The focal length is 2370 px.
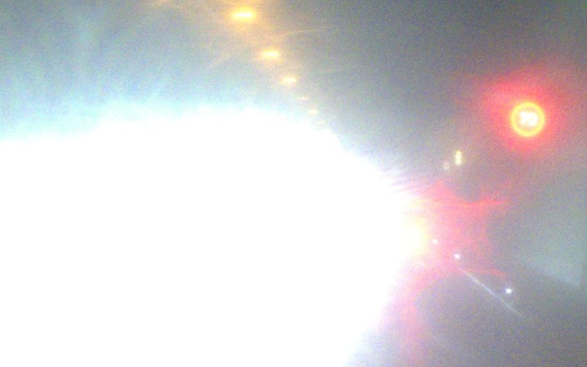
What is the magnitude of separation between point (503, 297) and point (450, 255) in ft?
3.24

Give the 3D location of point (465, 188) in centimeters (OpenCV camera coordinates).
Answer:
(253, 7, 3486)

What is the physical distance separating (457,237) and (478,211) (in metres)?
0.49

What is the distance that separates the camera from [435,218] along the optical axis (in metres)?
34.9

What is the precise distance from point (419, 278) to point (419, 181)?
4.71ft

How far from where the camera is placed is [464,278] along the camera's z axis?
114 ft

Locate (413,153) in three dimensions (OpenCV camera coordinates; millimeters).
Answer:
(1759, -436, 34812)

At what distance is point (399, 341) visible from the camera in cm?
3474

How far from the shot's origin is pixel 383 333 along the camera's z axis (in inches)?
1375

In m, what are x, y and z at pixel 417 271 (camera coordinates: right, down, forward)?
(1.83, 1.28, 34.88)

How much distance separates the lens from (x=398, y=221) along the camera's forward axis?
34894 millimetres

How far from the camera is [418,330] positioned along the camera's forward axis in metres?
34.8

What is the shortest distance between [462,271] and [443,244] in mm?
490

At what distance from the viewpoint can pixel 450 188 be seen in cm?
3487

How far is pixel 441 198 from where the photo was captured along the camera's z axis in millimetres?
34845

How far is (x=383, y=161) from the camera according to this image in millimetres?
34869

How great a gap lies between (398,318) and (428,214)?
159cm
